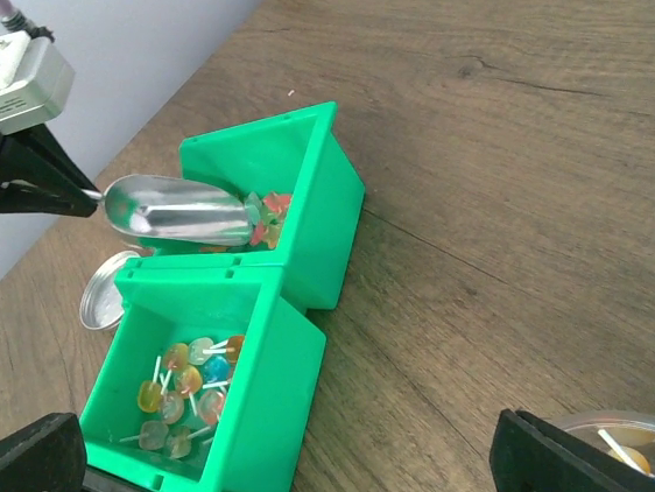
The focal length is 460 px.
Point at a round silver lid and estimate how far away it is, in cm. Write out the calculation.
Location: (101, 310)
Edge pixels: (96, 329), (116, 254)
Size in pixels = sqrt((116 - 96)^2 + (329 - 254)^2) = 78 px
Real size ≈ 8.0 cm
Distance = focal length * real size / size in pixels = 460 * 8.0 / 78 = 47.2 cm
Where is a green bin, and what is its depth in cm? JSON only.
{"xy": [218, 303], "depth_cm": 29.3}
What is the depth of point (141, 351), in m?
0.35
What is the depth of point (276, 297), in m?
0.23
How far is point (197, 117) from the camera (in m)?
0.55
